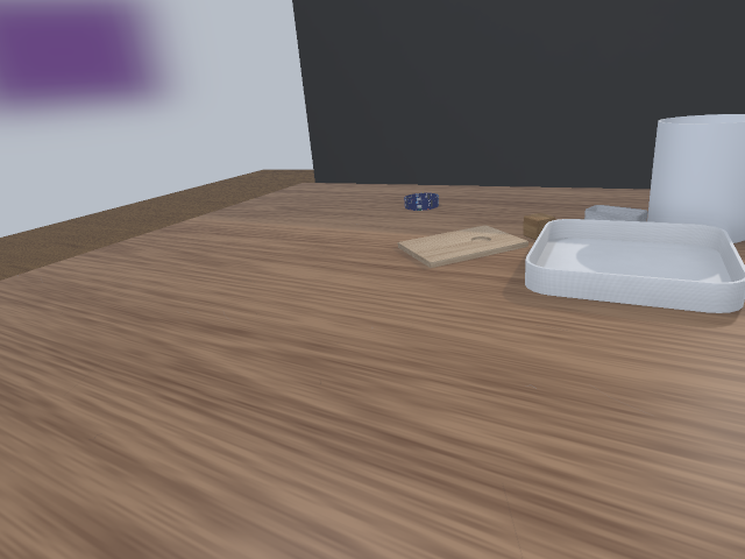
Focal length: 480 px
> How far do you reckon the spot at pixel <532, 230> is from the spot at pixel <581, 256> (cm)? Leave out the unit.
10.3
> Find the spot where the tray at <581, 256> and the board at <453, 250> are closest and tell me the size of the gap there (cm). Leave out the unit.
2.0
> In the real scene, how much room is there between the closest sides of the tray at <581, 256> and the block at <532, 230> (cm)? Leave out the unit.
1.1
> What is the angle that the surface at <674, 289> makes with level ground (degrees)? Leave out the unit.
90
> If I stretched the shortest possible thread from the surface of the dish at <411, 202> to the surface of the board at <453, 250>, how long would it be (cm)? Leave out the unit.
18.2
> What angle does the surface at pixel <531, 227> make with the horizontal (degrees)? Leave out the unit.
90
